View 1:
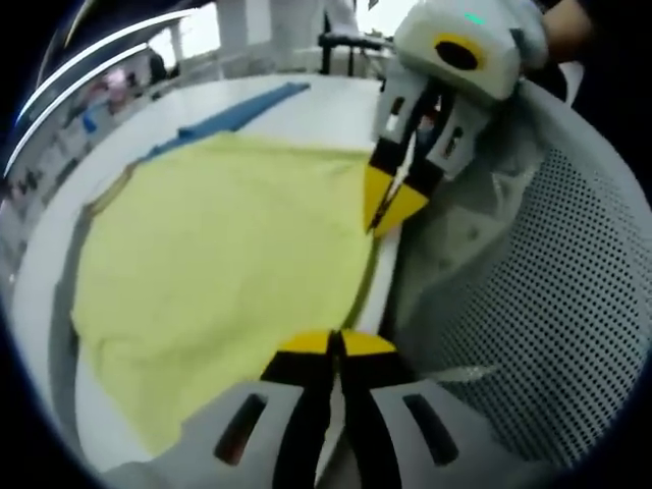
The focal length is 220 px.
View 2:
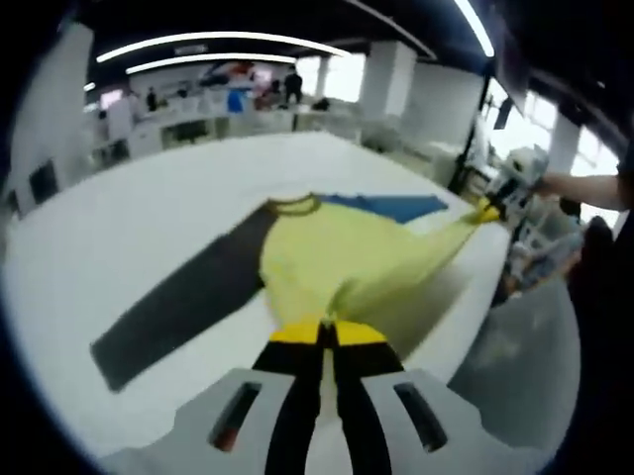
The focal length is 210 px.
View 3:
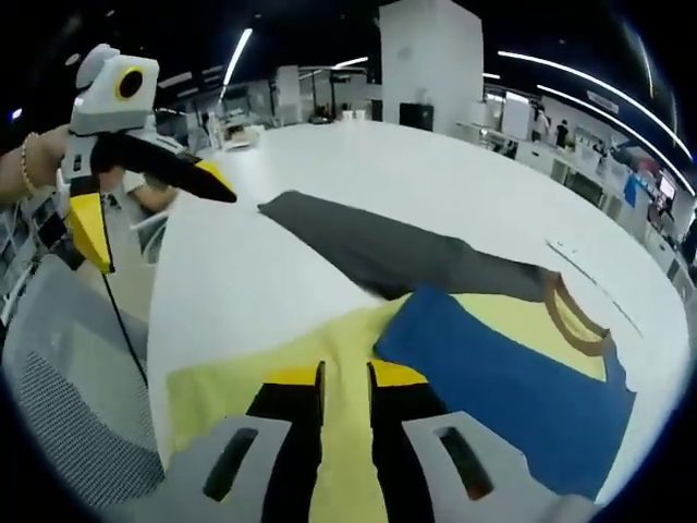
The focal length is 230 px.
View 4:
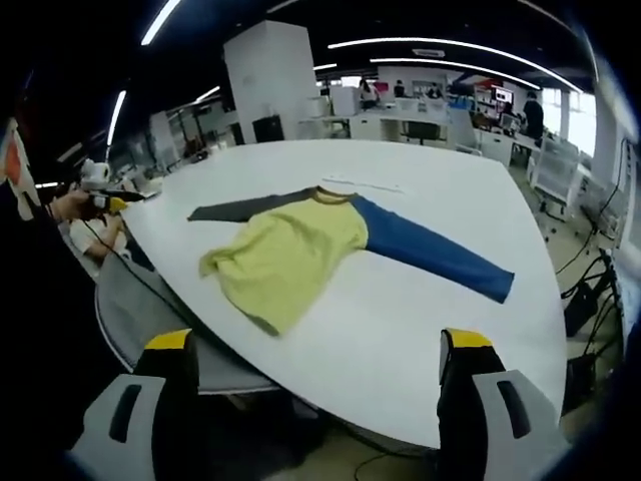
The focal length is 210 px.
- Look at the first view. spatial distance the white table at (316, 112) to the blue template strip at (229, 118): 0.156 m.
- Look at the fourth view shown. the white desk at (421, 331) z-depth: 0.260 m.
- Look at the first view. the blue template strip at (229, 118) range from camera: 0.311 m.
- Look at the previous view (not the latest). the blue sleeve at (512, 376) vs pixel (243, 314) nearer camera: The blue sleeve at (512, 376).
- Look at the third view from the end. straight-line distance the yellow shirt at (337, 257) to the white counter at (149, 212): 0.451 m.
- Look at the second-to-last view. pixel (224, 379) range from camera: 0.155 m.
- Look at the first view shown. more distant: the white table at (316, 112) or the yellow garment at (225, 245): The white table.
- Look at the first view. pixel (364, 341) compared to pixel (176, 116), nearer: Pixel (364, 341).
